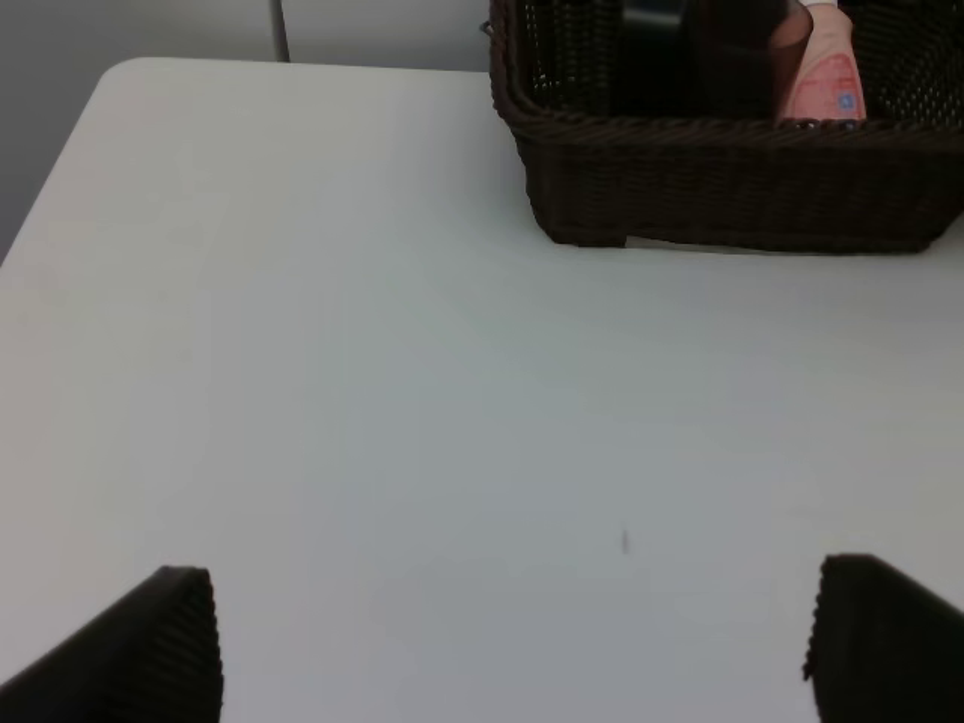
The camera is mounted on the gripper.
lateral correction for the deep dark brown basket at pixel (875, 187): right
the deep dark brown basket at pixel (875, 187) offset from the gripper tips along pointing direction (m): 0.381
